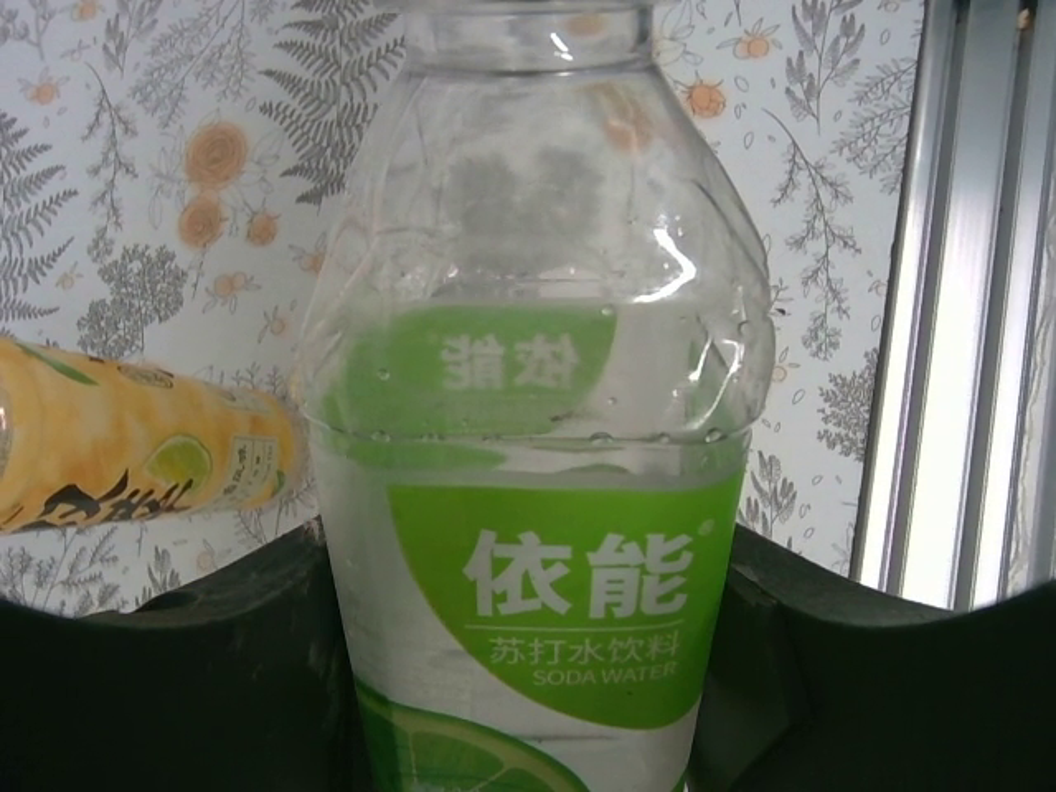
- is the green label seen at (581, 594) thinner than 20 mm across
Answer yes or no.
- No.
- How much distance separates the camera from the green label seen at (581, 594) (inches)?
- 2.9 in.
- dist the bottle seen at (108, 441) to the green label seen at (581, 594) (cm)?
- 19.2 cm.
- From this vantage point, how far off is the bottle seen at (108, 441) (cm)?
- 20.6 cm.
